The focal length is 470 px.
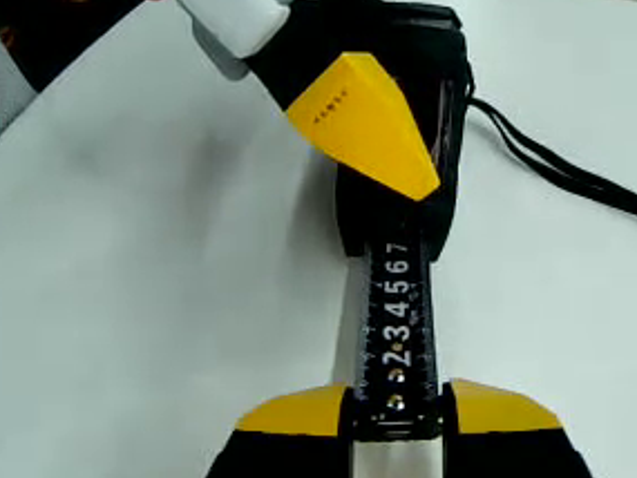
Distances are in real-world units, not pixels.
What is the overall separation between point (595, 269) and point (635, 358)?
0.04 m

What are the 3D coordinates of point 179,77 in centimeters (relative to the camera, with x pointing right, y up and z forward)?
(-9.8, 10.6, 30.0)

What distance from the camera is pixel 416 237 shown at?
159 millimetres

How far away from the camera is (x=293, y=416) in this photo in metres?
0.10

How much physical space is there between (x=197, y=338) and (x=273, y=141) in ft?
0.38

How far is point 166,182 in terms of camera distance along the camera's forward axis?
0.750 feet

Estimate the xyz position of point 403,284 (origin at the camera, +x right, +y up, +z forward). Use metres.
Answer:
(0.026, -0.015, 0.146)

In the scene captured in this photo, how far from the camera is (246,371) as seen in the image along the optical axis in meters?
0.16

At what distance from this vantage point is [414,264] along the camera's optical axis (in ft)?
0.49

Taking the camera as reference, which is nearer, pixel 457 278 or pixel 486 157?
pixel 457 278

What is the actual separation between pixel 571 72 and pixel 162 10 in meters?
0.36

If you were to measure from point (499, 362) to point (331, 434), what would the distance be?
90mm

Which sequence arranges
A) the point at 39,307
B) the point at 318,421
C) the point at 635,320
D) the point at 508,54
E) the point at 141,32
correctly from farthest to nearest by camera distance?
the point at 141,32 > the point at 508,54 > the point at 39,307 > the point at 635,320 > the point at 318,421

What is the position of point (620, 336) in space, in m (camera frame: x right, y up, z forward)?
(0.114, -0.043, 0.154)

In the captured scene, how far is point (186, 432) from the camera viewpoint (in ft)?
0.48

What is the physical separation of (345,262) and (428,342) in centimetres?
6.6

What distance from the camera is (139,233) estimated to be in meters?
0.21

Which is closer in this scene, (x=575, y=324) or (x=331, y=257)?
(x=575, y=324)

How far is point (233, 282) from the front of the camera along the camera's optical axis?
0.19 meters

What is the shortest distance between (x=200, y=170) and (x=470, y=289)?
141 millimetres

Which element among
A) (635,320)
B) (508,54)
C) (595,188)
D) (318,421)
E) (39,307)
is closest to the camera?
(318,421)

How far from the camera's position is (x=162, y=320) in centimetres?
17.7

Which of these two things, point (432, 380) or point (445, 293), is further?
point (445, 293)
